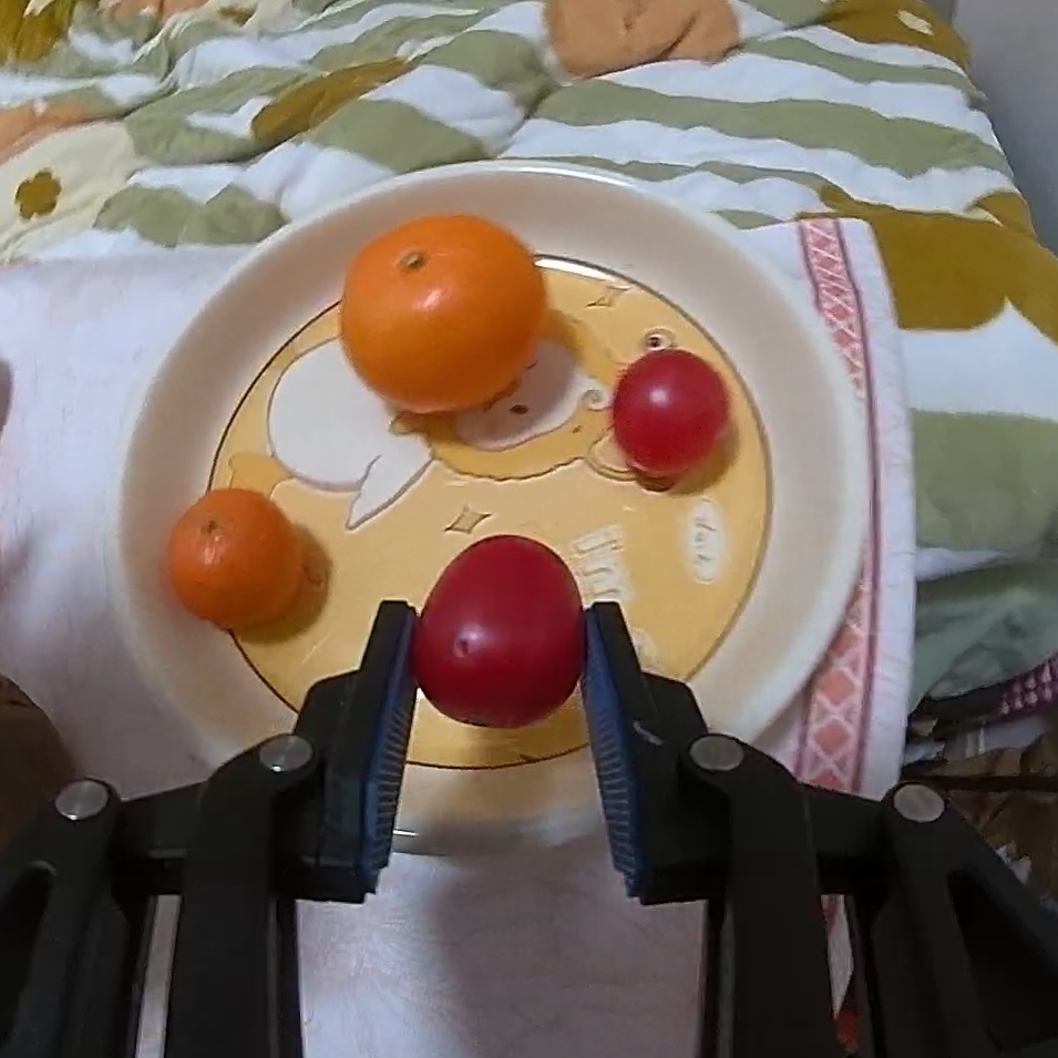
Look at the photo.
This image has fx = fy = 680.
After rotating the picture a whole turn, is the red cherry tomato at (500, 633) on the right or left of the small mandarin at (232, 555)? right
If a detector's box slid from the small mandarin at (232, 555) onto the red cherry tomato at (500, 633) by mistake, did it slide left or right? right
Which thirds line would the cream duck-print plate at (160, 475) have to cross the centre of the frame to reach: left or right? right
